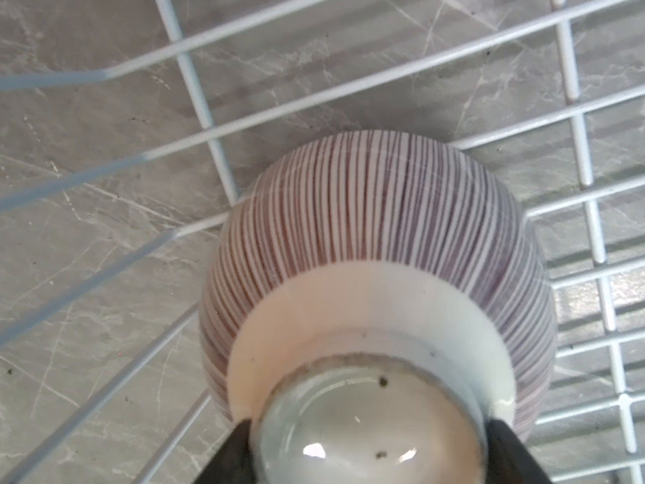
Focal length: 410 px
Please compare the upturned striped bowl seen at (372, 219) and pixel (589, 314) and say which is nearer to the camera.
upturned striped bowl seen at (372, 219)
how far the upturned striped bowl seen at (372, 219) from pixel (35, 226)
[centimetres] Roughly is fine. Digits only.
15
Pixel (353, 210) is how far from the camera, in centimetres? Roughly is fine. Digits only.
10
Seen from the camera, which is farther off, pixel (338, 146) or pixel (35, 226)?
pixel (35, 226)
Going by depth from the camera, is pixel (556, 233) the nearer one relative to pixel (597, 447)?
yes
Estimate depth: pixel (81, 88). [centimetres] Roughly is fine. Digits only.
16
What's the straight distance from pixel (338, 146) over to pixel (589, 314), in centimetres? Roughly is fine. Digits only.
12
